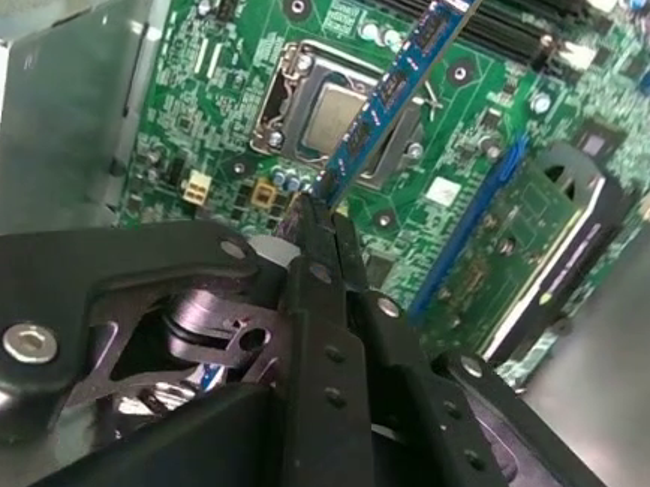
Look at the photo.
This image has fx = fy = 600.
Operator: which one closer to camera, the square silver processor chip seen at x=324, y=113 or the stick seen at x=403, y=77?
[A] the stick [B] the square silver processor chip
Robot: [A]
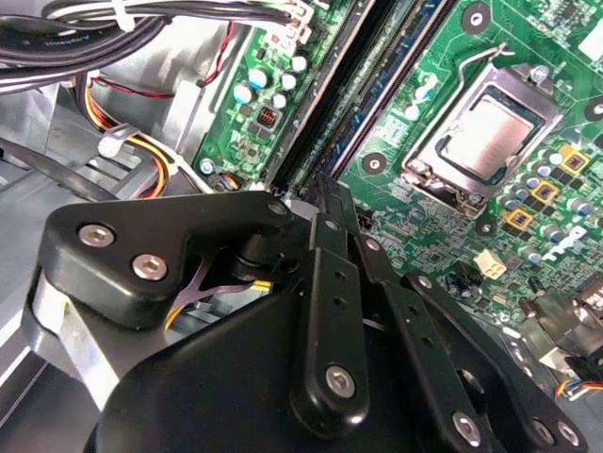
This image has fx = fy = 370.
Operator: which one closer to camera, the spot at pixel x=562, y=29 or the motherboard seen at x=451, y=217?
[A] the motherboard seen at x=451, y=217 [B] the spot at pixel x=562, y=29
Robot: [B]
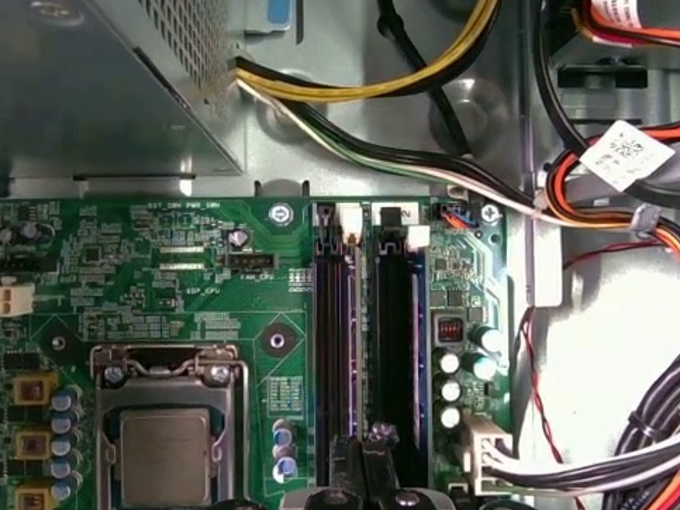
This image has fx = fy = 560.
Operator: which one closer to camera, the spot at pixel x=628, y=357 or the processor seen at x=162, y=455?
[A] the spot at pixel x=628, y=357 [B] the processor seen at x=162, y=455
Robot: [B]
